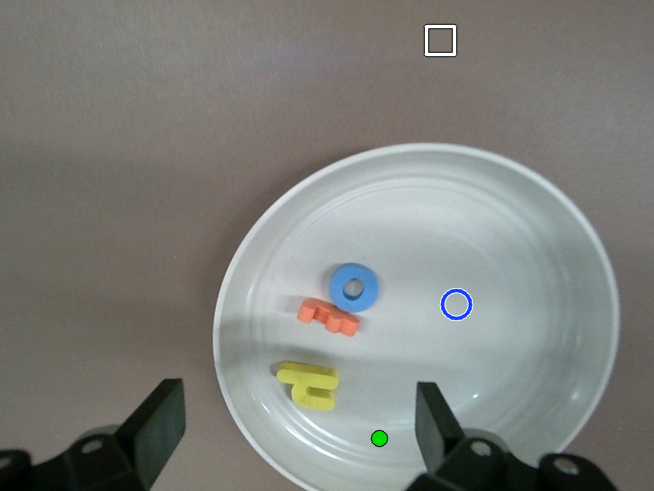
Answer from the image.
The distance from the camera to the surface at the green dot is 23.0 centimetres.
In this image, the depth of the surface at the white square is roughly 18.4 centimetres.
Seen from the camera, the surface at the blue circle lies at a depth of 21.1 centimetres.
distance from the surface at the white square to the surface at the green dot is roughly 21.5 centimetres
